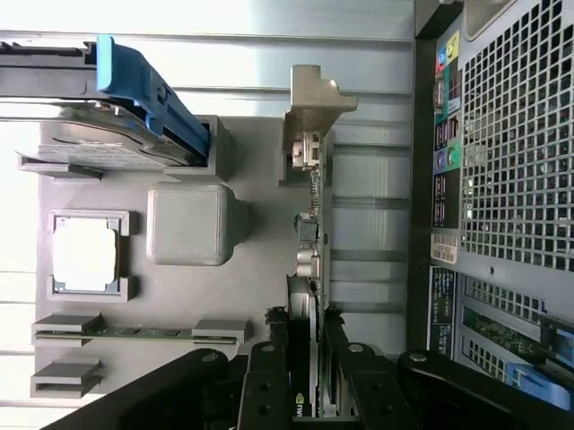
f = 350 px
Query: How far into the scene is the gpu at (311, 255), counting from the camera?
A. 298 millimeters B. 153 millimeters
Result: B. 153 millimeters
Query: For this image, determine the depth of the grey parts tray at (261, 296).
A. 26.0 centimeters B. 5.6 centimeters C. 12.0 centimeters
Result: A. 26.0 centimeters
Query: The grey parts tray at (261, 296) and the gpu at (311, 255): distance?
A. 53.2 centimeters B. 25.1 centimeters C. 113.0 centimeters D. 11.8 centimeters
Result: D. 11.8 centimeters
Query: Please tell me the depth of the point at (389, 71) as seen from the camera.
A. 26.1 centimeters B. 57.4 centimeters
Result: A. 26.1 centimeters
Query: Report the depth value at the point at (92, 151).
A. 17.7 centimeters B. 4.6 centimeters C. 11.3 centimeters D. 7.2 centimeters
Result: A. 17.7 centimeters
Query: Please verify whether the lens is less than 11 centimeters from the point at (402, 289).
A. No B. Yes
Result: A. No
